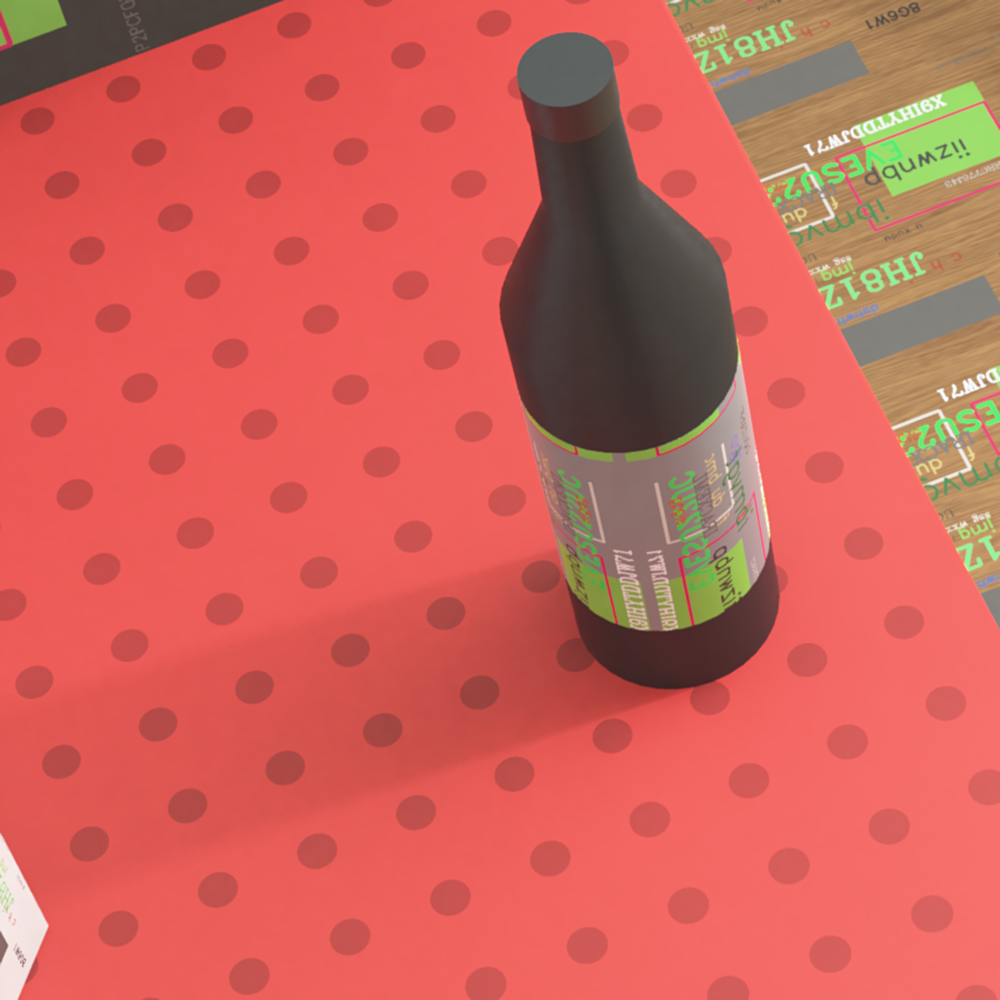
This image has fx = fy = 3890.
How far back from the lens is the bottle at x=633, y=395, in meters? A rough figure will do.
1.3 metres

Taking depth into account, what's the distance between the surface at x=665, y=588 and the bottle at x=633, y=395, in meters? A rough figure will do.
0.1 metres

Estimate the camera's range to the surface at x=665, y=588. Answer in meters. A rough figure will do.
1.4 metres

